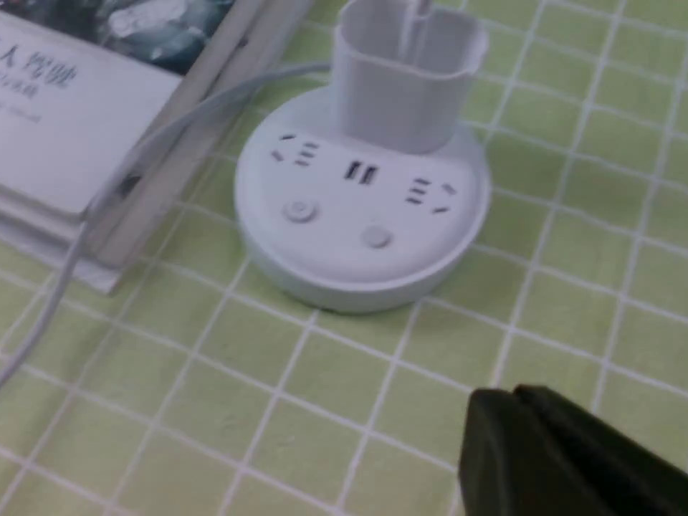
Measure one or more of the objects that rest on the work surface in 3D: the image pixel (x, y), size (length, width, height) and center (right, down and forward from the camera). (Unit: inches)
1. round white power strip: [338, 222], [5.0, 4.5, 1.3], [0.2, -1.1, 13.9] in

